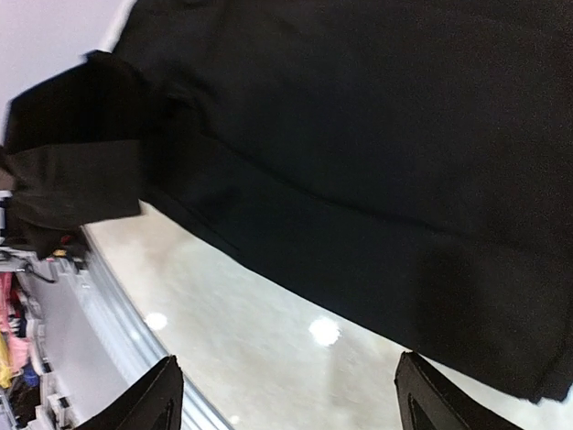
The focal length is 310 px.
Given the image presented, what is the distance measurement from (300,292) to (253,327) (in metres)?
0.067

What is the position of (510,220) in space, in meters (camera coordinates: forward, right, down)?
(0.173, 0.150, 0.004)

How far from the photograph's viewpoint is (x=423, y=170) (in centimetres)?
20.4

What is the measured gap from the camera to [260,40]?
271mm

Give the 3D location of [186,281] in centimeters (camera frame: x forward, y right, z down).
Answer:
(32.2, -10.8, 7.2)

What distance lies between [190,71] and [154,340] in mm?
329

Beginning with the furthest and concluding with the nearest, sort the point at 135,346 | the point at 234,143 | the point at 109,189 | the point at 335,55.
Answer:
1. the point at 135,346
2. the point at 234,143
3. the point at 335,55
4. the point at 109,189

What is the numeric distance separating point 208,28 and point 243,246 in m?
0.245

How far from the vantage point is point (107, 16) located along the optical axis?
0.459 metres

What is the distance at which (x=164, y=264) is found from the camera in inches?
13.41

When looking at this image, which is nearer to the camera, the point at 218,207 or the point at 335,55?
the point at 335,55

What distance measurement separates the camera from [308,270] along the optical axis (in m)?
0.246

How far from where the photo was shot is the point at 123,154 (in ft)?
0.585

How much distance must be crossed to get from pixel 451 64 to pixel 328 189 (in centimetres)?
13.8

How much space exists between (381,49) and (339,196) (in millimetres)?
124

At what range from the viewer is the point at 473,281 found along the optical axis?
0.184 m

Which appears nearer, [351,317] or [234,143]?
[351,317]

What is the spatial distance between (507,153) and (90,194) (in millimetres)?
278

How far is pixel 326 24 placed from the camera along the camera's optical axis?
240mm

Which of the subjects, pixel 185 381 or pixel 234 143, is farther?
pixel 185 381

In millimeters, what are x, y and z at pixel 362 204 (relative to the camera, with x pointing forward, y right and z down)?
(226, 56, -7)

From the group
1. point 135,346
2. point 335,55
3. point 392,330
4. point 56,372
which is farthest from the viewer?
point 56,372

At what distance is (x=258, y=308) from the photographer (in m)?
0.276
